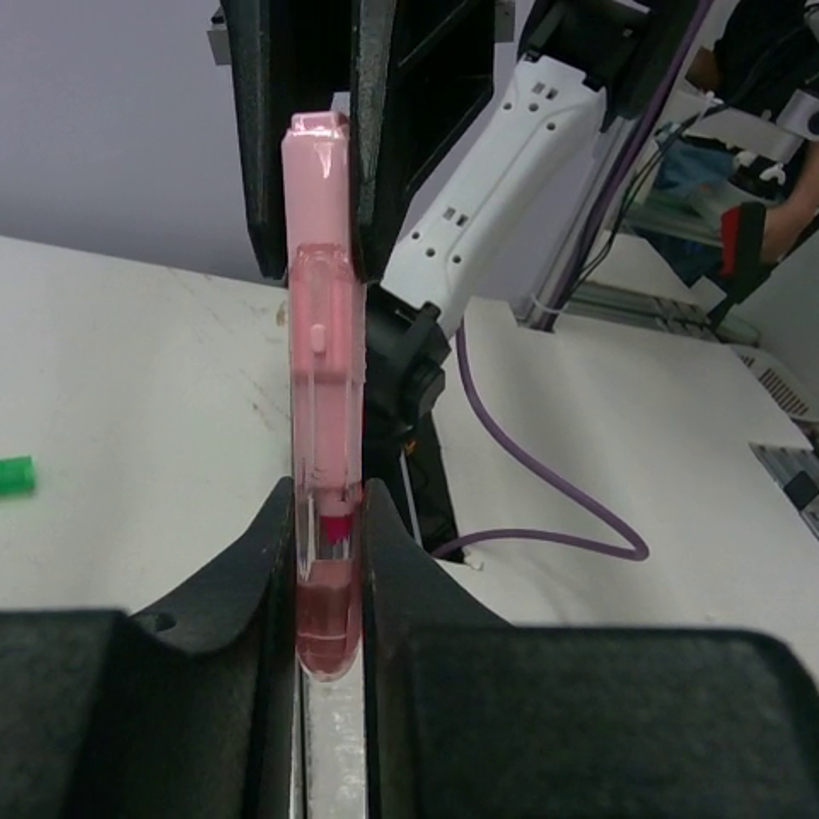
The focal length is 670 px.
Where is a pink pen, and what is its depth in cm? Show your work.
Pixel: (326, 290)
Endpoints: (319, 113), (337, 675)
Size in pixels = √((337 − 319)² + (675 − 113)²) = 562 px
Physical size ≈ 10.4 cm
Distance = focal length × physical size / size in pixels = 670 × 10.4 / 562 = 12.4 cm
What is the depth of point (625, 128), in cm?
64.6
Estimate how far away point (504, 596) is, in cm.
48.1
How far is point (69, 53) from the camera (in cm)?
59.9
